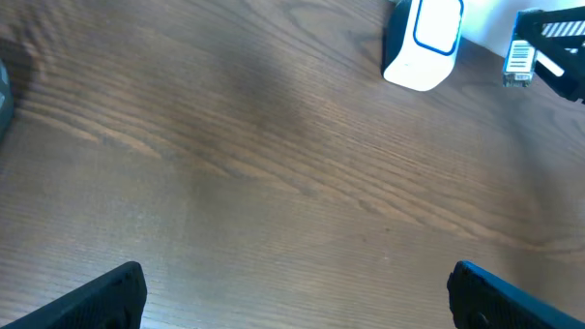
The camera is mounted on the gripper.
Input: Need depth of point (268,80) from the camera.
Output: About 40.0 cm from the camera.
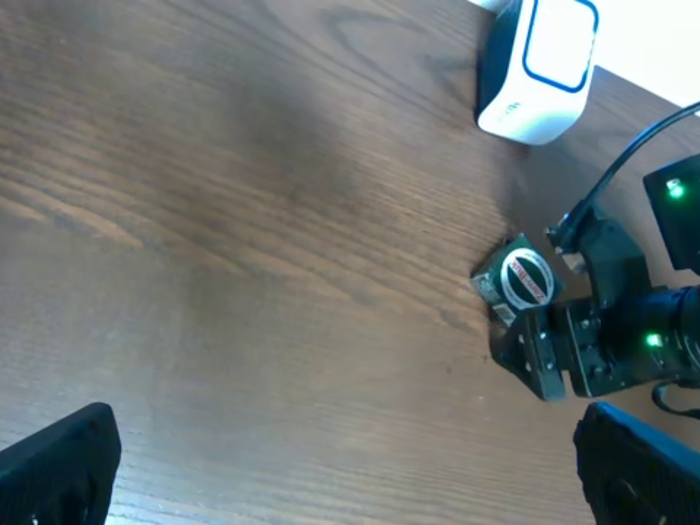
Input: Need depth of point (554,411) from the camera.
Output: About 42.5 cm from the camera.
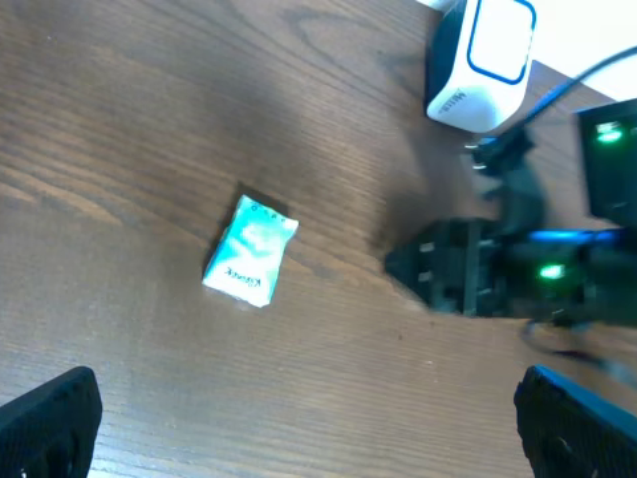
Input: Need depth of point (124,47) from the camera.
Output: About 36.2 cm from the camera.
